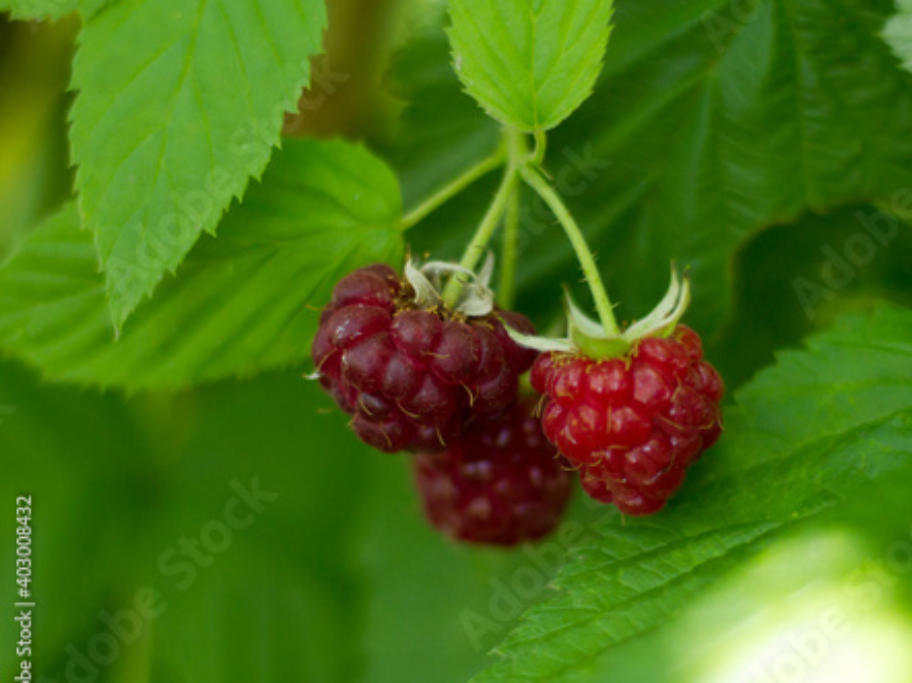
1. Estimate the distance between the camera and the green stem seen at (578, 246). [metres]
0.140 meters
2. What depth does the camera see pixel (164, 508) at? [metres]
0.219 meters
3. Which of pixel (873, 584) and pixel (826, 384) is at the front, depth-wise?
pixel (873, 584)
